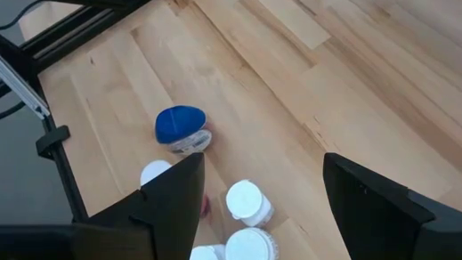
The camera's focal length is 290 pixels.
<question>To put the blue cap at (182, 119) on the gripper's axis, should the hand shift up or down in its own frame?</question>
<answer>down</answer>
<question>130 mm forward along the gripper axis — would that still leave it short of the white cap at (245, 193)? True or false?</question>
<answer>True</answer>
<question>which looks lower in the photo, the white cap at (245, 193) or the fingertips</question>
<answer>The white cap at (245, 193)</answer>
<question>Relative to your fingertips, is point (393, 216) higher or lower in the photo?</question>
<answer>Lower</answer>
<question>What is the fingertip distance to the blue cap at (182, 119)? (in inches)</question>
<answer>10.4</answer>
